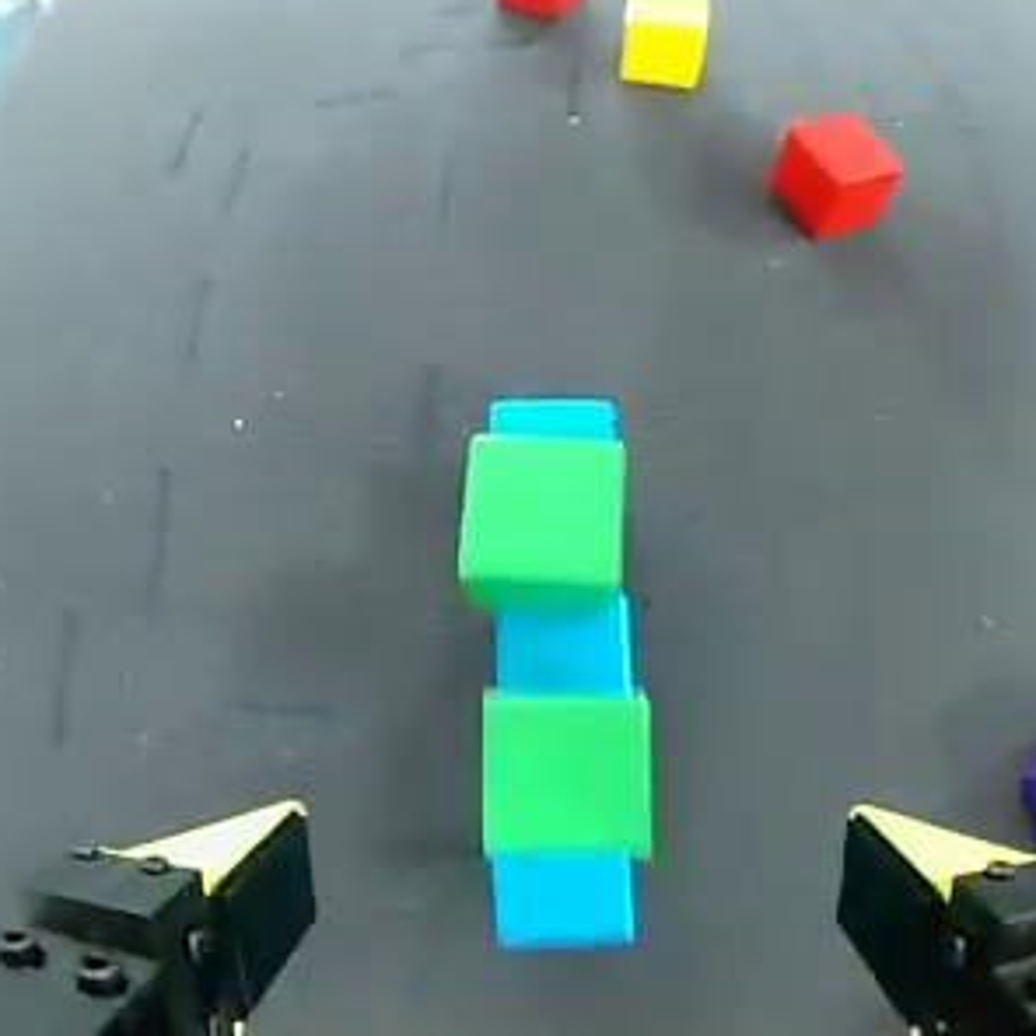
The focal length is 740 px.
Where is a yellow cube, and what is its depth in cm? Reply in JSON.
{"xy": [666, 22], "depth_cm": 22.5}
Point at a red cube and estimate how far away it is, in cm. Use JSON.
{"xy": [838, 173], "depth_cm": 20.5}
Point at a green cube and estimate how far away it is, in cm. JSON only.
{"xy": [565, 757], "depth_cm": 12.9}
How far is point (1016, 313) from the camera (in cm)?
22.9
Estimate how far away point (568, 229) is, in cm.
23.1
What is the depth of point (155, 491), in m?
0.205
